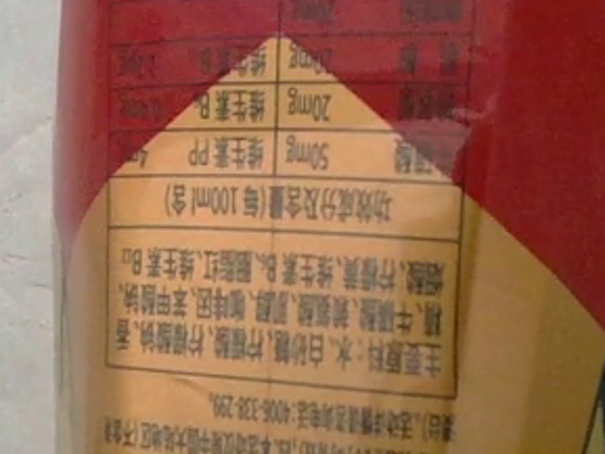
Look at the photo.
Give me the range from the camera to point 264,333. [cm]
~6.6 cm
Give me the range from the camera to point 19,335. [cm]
~14.6 cm
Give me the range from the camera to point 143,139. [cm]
~7.0 cm
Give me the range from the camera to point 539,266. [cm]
~6.4 cm
